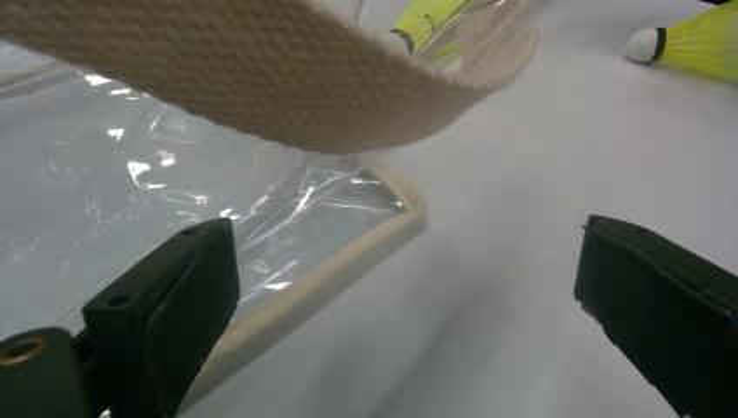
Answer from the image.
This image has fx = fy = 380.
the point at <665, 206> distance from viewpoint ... 20.7 cm
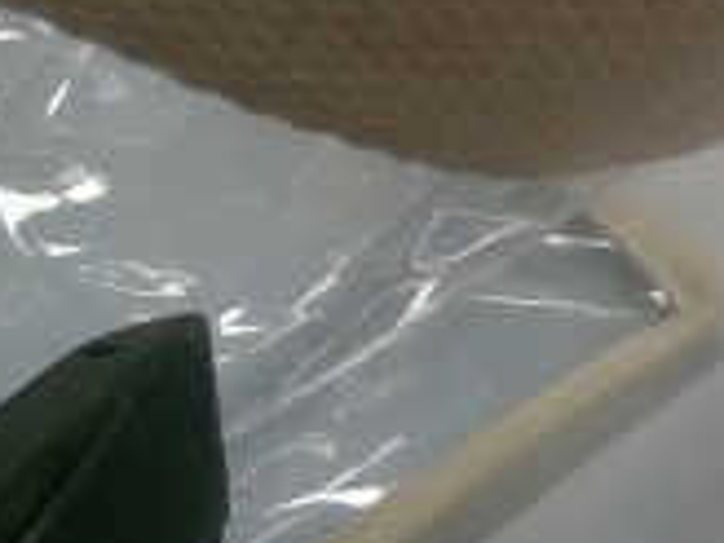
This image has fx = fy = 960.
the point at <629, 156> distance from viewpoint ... 7.2 cm
